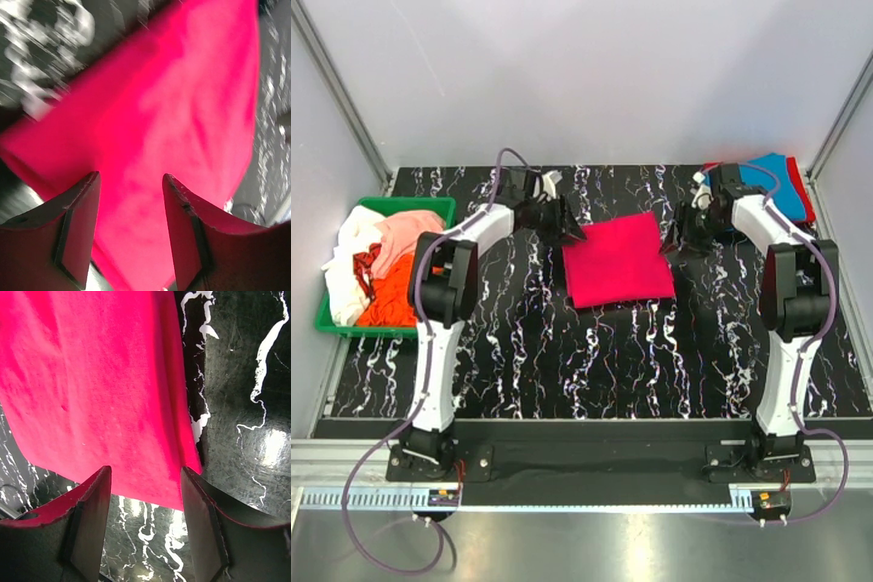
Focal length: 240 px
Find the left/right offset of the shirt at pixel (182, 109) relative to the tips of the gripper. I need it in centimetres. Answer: Right: 4.1 cm.
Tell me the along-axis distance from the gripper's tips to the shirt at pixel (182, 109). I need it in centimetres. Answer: About 6.8 cm.
